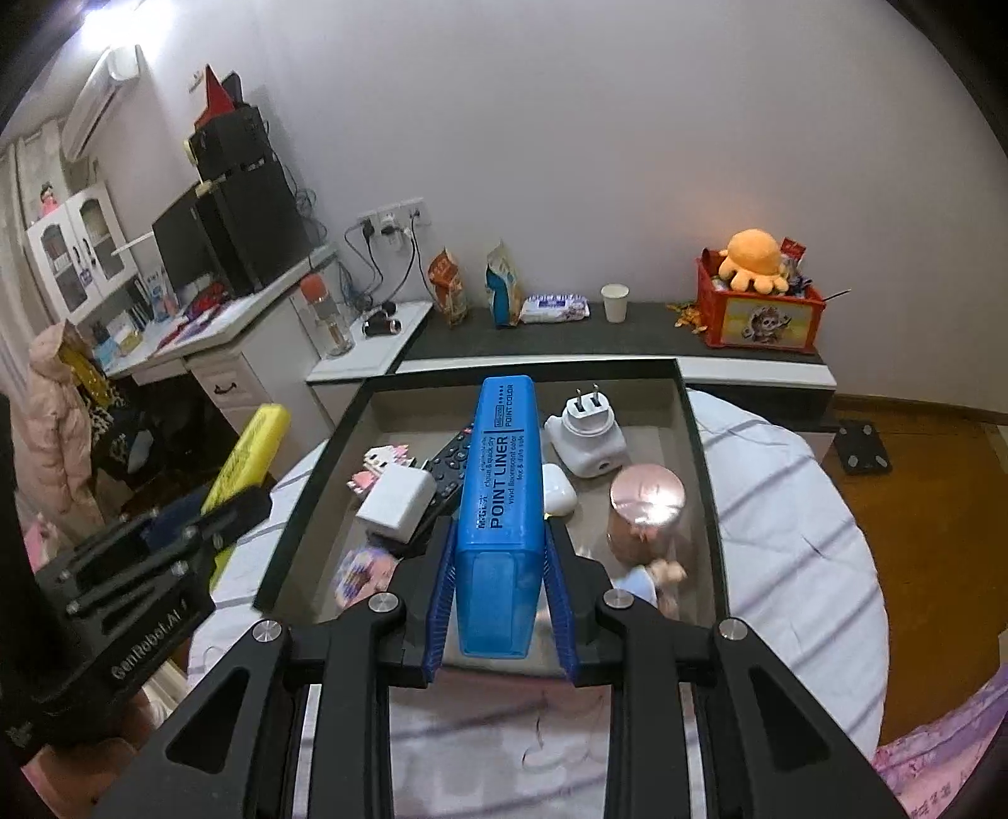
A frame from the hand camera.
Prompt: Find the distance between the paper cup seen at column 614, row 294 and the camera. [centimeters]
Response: about 97.0 centimeters

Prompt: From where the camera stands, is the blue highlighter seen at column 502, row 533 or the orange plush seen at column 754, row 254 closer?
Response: the blue highlighter

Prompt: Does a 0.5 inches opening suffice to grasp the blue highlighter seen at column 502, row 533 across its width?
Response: nope

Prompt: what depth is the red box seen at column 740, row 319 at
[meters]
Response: about 0.793 meters

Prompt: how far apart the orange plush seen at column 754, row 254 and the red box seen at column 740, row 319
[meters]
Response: about 0.172 meters

